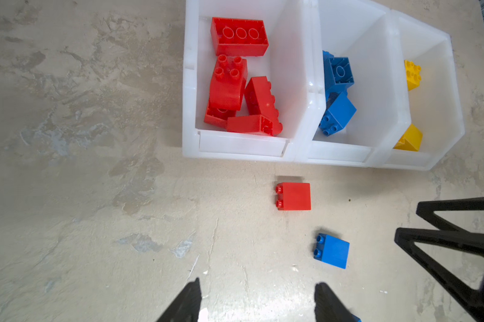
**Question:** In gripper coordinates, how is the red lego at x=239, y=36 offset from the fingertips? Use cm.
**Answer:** Measured from the fingertips in the gripper frame, the red lego at x=239, y=36 lies 1.9 centimetres left, 11.8 centimetres up and 22.2 centimetres forward.

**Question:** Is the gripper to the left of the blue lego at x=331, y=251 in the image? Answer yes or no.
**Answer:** Yes.

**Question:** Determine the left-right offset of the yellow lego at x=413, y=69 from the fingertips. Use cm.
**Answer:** The horizontal offset in the image from the tool tip to the yellow lego at x=413, y=69 is 24.7 centimetres right.

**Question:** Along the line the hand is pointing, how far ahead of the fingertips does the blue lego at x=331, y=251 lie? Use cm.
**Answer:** The remaining forward travel before the fingers are even with the blue lego at x=331, y=251 is 12.9 centimetres.

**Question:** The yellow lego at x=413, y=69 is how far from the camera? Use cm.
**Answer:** The range from the camera to the yellow lego at x=413, y=69 is 32.3 centimetres.

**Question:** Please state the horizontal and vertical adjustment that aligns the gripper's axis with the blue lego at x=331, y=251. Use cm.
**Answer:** In gripper coordinates, pointing the fingers straight at the blue lego at x=331, y=251 calls for a shift of 9.2 centimetres right and 10.5 centimetres down.

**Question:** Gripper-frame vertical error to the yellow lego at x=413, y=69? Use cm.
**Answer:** On the wrist cam picture, the yellow lego at x=413, y=69 is away from where the fingers aim, vertically, by 8.5 centimetres up.

